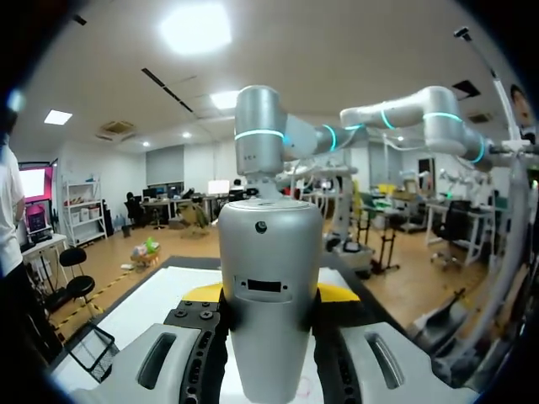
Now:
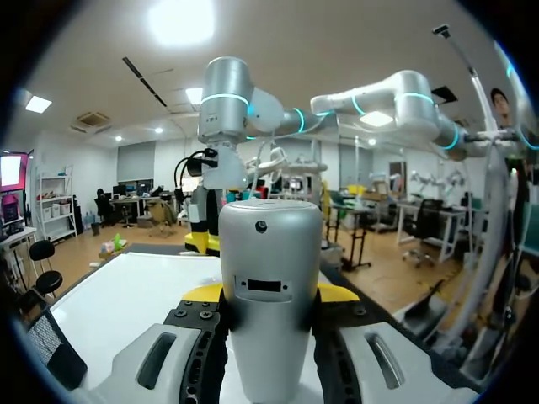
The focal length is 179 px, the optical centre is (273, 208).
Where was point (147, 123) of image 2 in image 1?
[174, 128]
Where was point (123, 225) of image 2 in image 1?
[154, 226]
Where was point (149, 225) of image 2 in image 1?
[180, 227]
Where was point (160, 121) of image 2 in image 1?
[187, 126]
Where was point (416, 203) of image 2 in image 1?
[445, 203]
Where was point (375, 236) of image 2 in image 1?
[404, 236]
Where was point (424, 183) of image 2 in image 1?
[452, 182]
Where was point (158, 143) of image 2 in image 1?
[187, 147]
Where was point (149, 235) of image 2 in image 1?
[181, 236]
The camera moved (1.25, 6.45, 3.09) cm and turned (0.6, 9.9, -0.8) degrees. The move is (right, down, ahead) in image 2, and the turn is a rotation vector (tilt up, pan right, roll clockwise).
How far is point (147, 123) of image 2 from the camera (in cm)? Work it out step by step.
Match in image 1: (174, 128)
Lens distortion: too large to triangulate
Estimated depth ≈ 310.0 cm
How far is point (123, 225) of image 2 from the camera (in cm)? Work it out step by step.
Match in image 1: (154, 226)
Lens distortion: too large to triangulate
Estimated depth ≈ 365.6 cm
